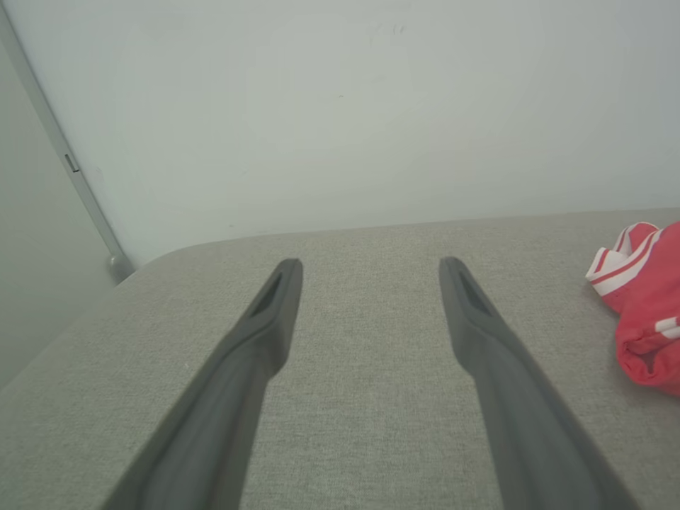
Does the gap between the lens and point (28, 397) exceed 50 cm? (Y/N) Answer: N
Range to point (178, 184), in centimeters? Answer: 74.3 cm
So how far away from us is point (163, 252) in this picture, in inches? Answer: 33.3 in
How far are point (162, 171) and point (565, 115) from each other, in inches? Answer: 30.3 in
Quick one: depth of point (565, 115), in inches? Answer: 21.2 in
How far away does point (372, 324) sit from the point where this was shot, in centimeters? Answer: 30.0 cm
